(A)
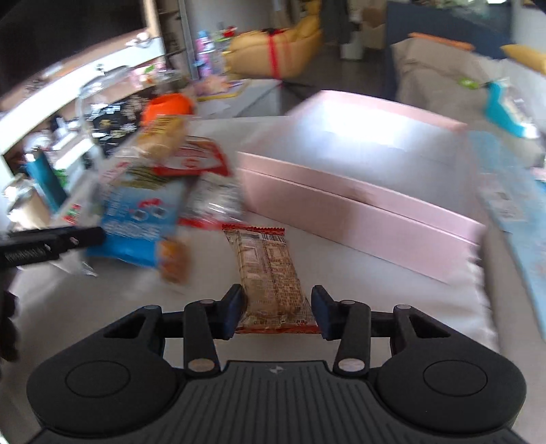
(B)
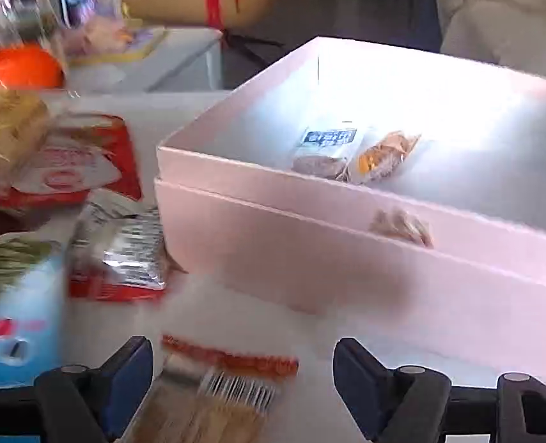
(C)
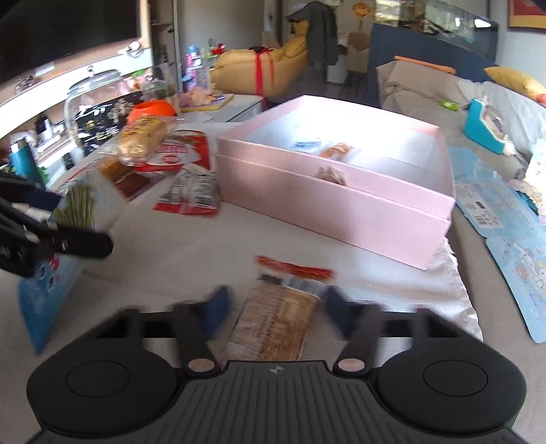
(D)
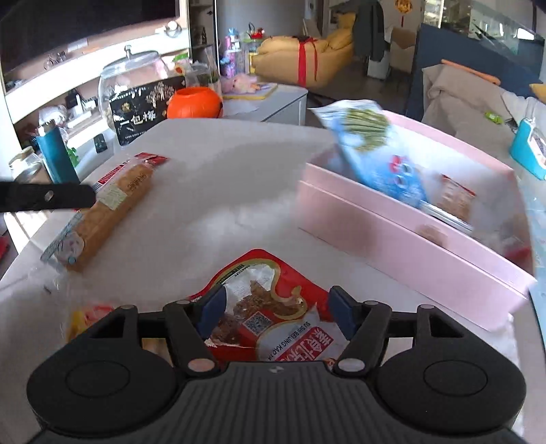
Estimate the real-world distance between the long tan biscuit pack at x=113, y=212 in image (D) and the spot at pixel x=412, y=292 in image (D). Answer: Approximately 279 millimeters
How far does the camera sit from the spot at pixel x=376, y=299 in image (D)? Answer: Approximately 174 millimeters
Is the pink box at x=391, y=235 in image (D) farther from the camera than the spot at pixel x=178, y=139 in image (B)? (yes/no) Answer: No
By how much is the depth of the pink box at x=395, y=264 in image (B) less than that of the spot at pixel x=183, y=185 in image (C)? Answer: 65 millimeters
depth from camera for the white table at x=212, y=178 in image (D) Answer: Approximately 284 millimeters
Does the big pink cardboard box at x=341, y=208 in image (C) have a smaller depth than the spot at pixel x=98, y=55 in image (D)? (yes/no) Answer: Yes
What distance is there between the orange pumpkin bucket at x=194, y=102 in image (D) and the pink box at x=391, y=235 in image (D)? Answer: Approximately 571 millimeters
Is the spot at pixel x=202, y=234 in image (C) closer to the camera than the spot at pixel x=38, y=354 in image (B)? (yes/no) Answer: No
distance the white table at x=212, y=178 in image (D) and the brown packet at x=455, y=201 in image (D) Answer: Approximately 275 millimeters
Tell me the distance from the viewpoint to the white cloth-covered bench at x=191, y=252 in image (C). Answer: Approximately 192 millimeters
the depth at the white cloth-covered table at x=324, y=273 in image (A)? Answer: Approximately 194 millimeters
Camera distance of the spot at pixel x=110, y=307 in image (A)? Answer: Approximately 182 millimeters
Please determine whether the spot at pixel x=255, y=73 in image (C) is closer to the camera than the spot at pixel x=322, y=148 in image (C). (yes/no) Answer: No
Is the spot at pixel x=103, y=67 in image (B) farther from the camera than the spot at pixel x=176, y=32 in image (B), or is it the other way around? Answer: The spot at pixel x=176, y=32 in image (B)
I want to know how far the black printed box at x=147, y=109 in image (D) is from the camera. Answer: Approximately 610 millimeters
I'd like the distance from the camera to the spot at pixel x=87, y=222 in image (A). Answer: Approximately 211 millimeters
